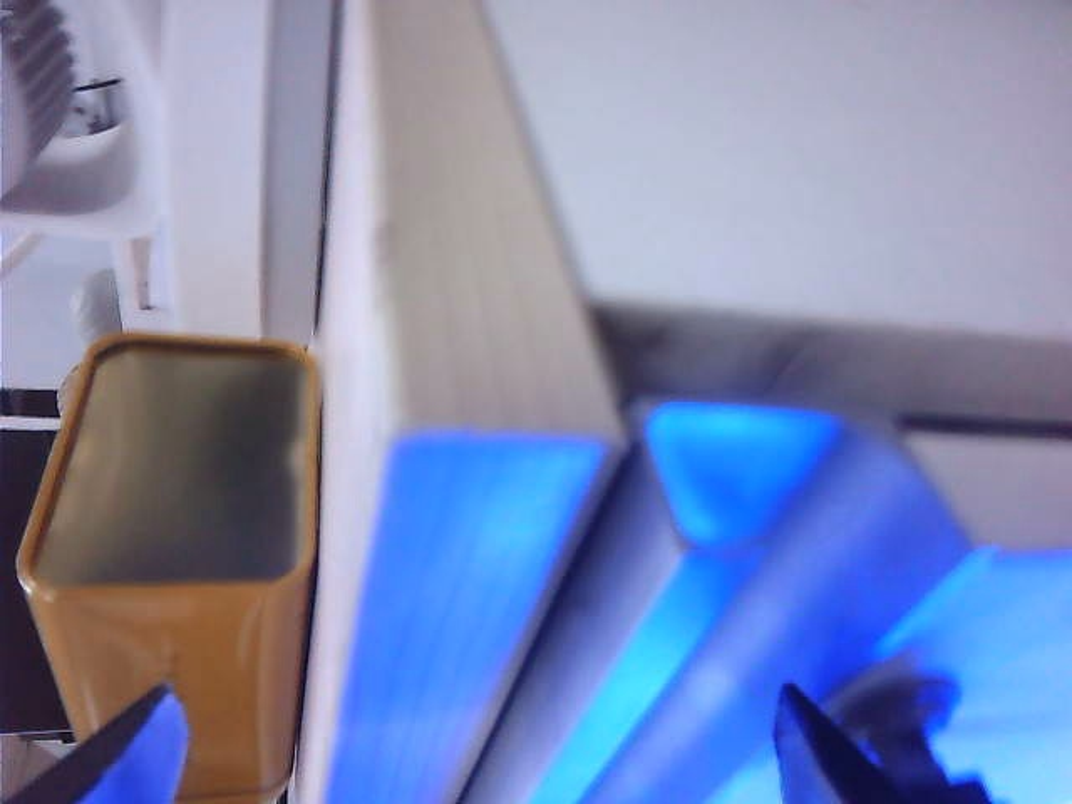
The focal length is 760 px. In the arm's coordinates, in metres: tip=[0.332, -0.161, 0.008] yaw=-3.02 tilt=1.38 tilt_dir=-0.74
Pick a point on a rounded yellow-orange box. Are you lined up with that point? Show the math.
Rounded yellow-orange box: at (176, 555)
Where the gripper would land, going straight down: (876, 695)
Gap right in the image ≈ -0.090 m
Gap up in the image ≈ 0.022 m
Image right, in the arm's axes = (cos(yaw), sin(yaw)) = (cos(-3.02), sin(-3.02)) = (-0.993, -0.121)
Image up, in the arm's axes = (-sin(yaw), cos(yaw)) = (0.121, -0.993)
Move = gap right × image right + gap up × image up = -0.090 × (-0.993, -0.121) + 0.022 × (0.121, -0.993) = (0.092, -0.011) m
Goal = tip + move = (0.332, -0.161) + (0.092, -0.011) = (0.424, -0.172) m
Distance to move = √(0.092² + (-0.011)²) = 0.093 m
Lined up (within 0.02 m)? 0.093 ≥ 0.02, so no
